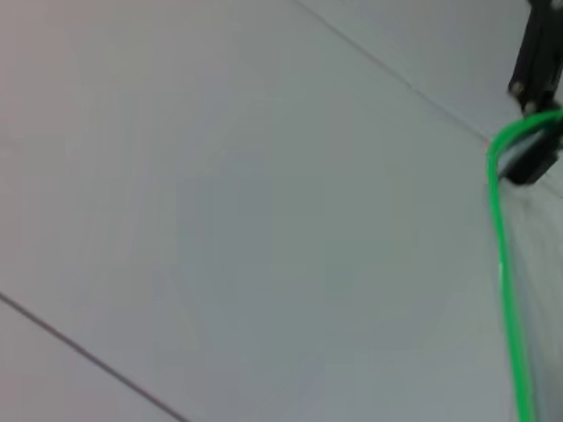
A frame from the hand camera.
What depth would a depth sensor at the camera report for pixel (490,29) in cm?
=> 74.9 centimeters
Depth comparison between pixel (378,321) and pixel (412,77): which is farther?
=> pixel (412,77)
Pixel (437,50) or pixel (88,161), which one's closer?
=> pixel (88,161)
